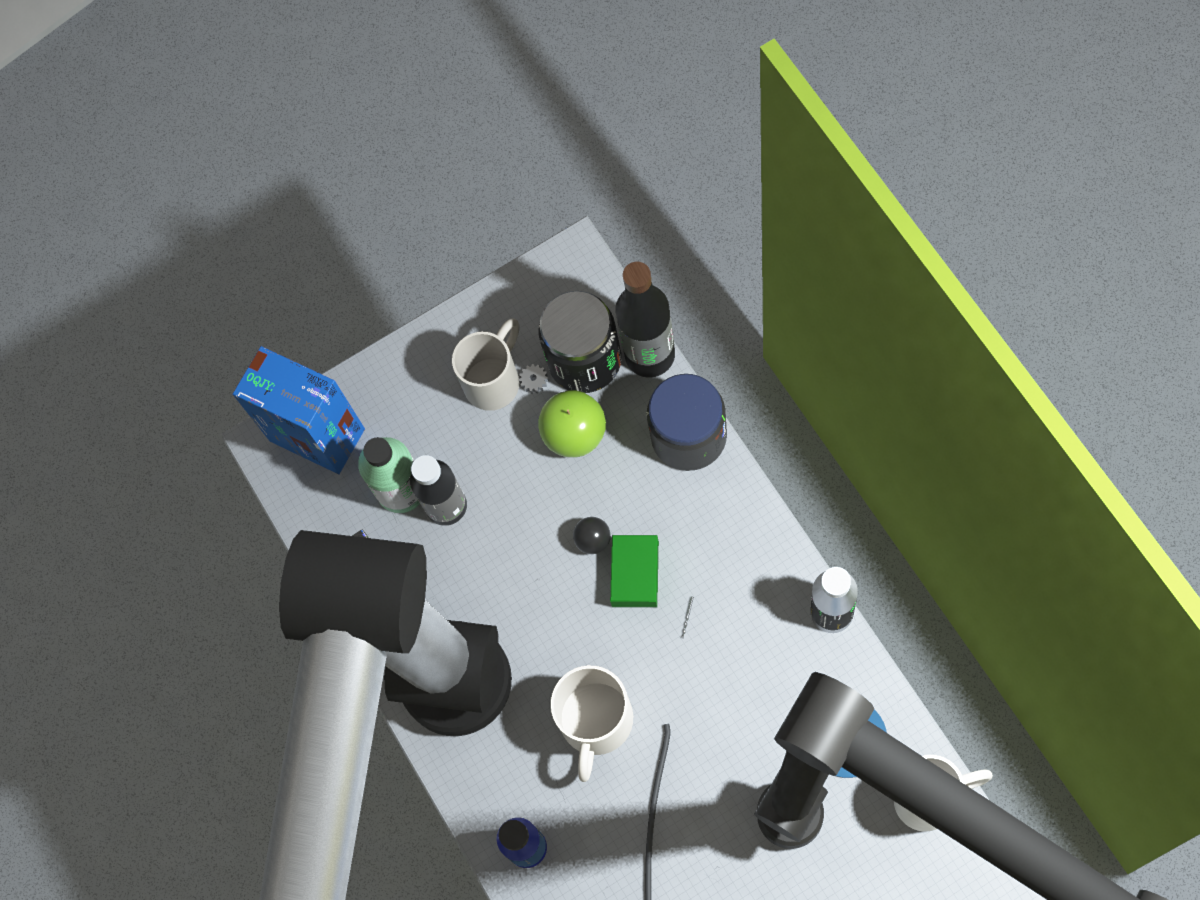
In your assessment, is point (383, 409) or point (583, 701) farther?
point (383, 409)

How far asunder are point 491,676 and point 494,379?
37.9 cm

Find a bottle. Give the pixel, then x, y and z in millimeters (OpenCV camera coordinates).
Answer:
(388,473), at (-234, 26, 2056)

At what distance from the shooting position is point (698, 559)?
211.3cm

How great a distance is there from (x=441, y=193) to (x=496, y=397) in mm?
1173

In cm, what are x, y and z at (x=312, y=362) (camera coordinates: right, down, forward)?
(-49.0, -14.9, 317.1)

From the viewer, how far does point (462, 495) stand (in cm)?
212.5

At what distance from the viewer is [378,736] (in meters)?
2.956

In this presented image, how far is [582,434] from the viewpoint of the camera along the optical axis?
6.912 ft

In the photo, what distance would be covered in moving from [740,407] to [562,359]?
1018 mm

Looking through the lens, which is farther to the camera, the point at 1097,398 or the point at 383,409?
the point at 1097,398

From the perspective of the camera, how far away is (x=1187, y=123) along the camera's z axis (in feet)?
10.405

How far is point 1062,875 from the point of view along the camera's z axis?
4.792ft

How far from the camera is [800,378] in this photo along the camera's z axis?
2.937m

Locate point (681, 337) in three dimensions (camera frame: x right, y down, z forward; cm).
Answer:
(13.7, -18.9, 312.7)

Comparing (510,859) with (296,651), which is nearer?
(510,859)

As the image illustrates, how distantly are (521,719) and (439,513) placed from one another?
0.249m

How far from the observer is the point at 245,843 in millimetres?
2920
